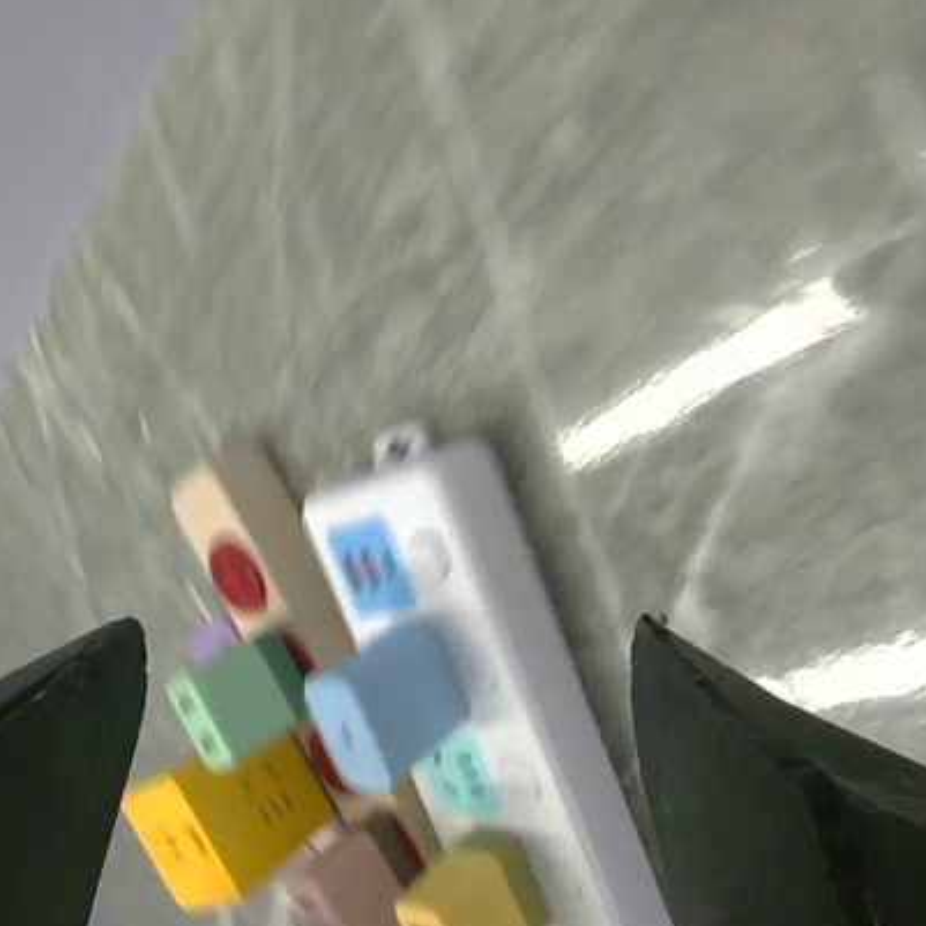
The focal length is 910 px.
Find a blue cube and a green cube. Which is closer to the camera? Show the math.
Blue cube: pixel (393, 700), depth ≈ 29.7 cm
Green cube: pixel (239, 705), depth ≈ 34.9 cm
Comparison: 29.7 < 34.9
Closer to the camera: blue cube
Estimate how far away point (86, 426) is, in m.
0.496
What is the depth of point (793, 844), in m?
0.082
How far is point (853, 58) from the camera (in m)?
0.197
